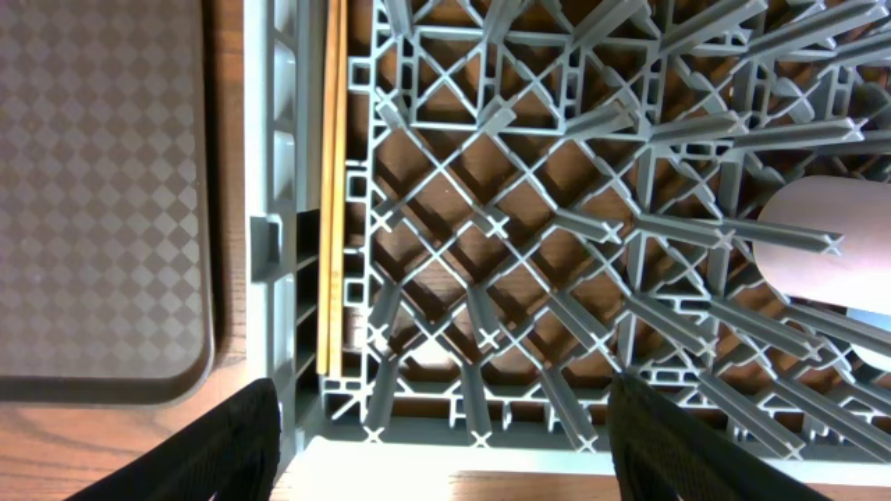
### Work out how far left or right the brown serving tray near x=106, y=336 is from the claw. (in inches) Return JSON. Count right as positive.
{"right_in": -9.0}

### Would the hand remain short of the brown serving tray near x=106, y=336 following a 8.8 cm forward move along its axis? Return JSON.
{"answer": true}

